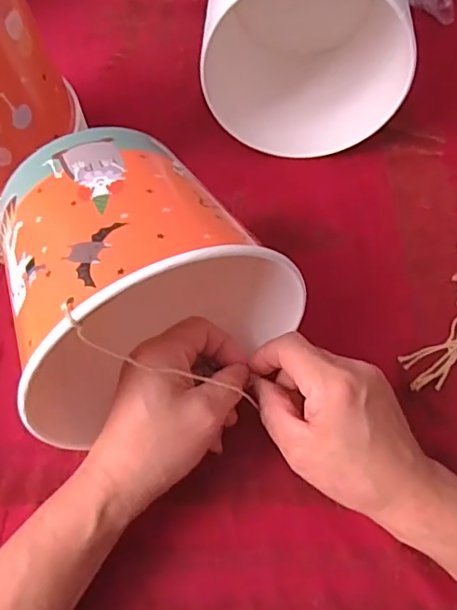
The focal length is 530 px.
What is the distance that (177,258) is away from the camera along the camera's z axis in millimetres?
238

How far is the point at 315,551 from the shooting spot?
1.059ft

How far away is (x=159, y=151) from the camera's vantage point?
1.085 feet

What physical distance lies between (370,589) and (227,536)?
0.090 m

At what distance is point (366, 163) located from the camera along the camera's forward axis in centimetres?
47.3

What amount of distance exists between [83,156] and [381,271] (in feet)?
0.808

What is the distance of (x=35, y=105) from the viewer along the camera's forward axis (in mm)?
360

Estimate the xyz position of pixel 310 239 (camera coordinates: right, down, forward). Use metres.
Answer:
(0.069, -0.055, 0.441)

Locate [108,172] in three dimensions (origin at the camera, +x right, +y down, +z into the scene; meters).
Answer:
(-0.065, -0.072, 0.290)

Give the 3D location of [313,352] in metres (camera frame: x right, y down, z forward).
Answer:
(0.050, 0.028, 0.308)

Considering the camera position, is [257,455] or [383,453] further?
[257,455]

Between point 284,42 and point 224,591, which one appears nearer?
point 224,591

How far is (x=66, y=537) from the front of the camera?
10.54 inches

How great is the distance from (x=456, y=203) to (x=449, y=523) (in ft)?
0.942

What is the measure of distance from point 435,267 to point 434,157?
12.8 cm

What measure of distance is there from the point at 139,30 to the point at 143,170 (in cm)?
36.7

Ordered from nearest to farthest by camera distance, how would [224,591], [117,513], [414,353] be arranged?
[117,513] < [224,591] < [414,353]

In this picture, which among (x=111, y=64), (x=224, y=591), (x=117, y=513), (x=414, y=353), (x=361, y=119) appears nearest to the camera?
(x=117, y=513)

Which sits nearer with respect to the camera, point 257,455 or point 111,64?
point 257,455

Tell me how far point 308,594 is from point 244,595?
3.7 cm

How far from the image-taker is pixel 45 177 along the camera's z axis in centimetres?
29.9

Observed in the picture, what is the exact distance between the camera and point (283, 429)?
1.021ft

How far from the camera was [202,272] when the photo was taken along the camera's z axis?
368 mm
